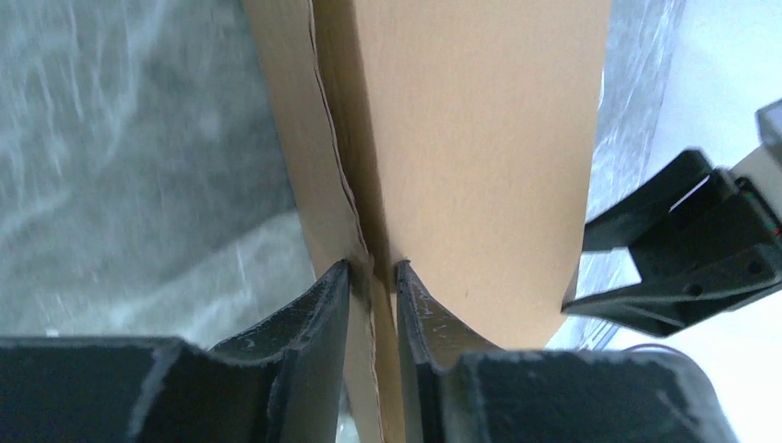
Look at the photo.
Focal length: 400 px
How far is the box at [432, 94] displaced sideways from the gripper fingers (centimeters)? 2.0 centimeters to the right
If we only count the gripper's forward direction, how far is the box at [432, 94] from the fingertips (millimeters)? 38 millimeters
